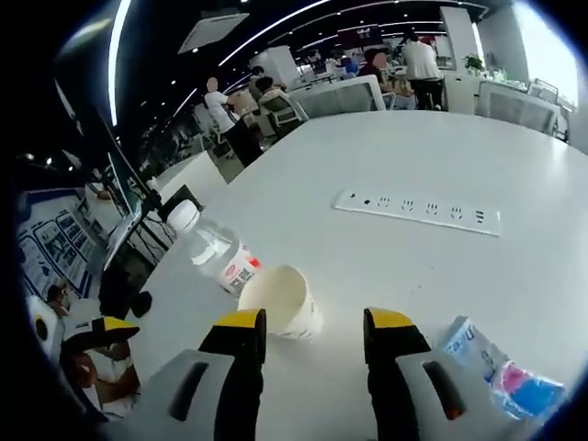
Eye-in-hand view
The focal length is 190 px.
**Question:** Along the viewing direction, how far away is the white table @ 441,147?
**Answer:** 0.391m.

**Question:** Given the surface at 430,302 and the surface at 319,58, return the one farther from the camera.
**Answer:** The surface at 319,58.

**Question:** Distance of the surface at 453,344 from camera < 0.07m?
**Answer:** No.

**Question:** Can you see whether the surface at 368,288 or the surface at 422,121 is farther from the camera?
**Answer:** The surface at 422,121.

